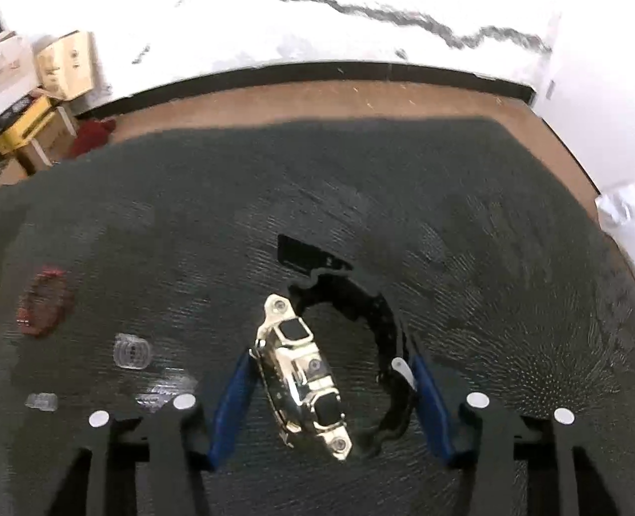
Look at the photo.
**Question:** Give the pixel coordinates of a gold watch. (Use "missing" if it's out of view.)
**Answer:** <301, 374>

